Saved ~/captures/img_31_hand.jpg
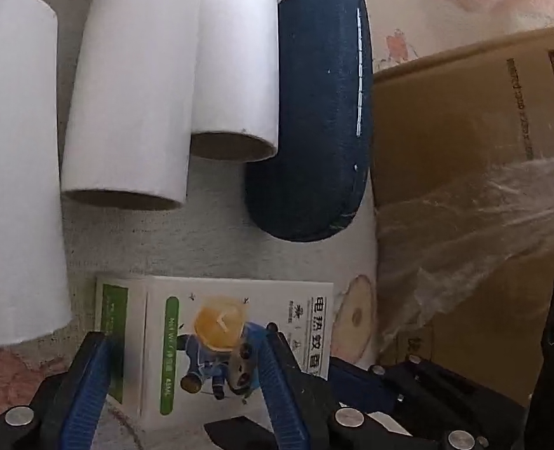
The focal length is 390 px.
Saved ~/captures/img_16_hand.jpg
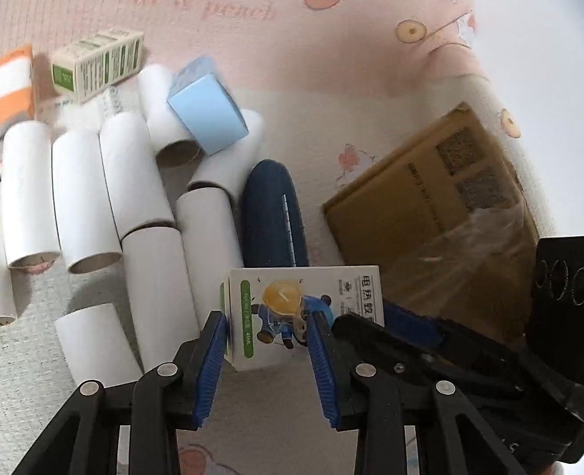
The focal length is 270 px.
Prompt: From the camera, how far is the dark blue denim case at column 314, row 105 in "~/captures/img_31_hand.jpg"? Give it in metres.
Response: 0.160

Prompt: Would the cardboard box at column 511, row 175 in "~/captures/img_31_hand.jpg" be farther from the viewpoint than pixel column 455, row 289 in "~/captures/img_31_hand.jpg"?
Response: no

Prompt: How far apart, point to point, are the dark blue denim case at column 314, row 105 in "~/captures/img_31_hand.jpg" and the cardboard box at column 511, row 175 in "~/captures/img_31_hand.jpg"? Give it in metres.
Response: 0.136

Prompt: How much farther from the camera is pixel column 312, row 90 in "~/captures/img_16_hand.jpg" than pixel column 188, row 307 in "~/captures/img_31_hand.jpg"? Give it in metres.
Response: 0.282

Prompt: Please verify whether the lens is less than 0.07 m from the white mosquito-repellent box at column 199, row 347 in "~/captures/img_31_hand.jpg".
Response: no

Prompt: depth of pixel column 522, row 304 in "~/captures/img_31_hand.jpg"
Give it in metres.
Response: 0.203

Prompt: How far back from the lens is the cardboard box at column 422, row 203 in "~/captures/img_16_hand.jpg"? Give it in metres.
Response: 0.204

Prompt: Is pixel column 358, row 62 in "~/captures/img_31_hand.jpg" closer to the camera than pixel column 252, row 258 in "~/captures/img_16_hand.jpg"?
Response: yes

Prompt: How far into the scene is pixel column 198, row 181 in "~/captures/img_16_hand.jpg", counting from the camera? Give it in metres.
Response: 0.194

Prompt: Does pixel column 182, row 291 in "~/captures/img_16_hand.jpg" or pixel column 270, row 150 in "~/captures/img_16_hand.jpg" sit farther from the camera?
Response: pixel column 270, row 150 in "~/captures/img_16_hand.jpg"

